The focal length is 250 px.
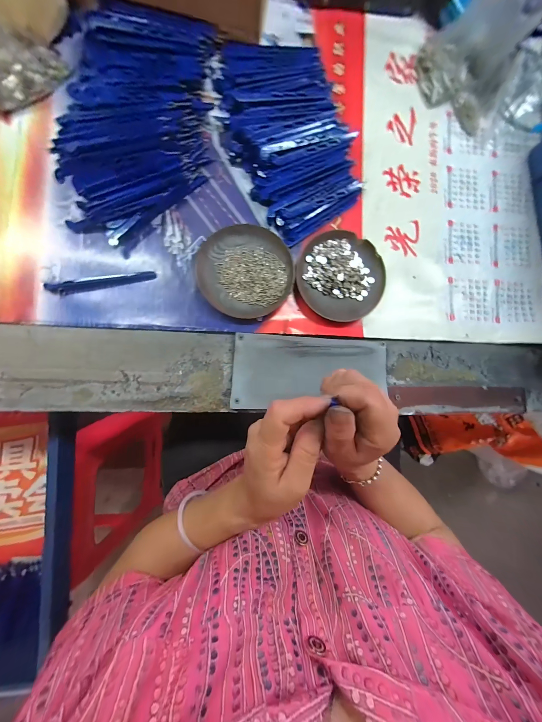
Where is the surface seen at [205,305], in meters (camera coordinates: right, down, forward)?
(-0.082, -0.069, 0.315)

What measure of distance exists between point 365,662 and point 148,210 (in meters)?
0.47

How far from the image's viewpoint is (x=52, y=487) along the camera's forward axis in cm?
38.3

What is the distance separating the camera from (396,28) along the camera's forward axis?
1.153ft

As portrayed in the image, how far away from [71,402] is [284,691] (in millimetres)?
322

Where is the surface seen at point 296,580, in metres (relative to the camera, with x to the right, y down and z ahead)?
(0.023, 0.196, 0.226)

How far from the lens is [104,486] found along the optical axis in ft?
3.10

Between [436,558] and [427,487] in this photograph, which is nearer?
[436,558]

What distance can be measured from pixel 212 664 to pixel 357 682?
9.1cm

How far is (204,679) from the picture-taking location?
6.10 inches

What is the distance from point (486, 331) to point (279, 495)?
36.2cm

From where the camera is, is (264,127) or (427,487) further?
(427,487)

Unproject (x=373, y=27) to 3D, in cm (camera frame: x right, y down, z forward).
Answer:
(14.3, -46.7, 35.3)

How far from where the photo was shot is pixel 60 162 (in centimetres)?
27.7

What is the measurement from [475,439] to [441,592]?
0.62 m

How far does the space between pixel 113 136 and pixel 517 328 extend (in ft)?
1.87

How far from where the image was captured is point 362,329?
1.098ft

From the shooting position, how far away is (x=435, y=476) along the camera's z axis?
1.21 m

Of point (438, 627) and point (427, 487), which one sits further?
point (427, 487)

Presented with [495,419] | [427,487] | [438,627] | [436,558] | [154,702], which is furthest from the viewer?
[427,487]

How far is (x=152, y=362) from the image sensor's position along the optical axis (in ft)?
1.02

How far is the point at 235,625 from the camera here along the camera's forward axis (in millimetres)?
181

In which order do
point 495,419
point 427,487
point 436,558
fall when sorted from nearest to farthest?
1. point 436,558
2. point 495,419
3. point 427,487
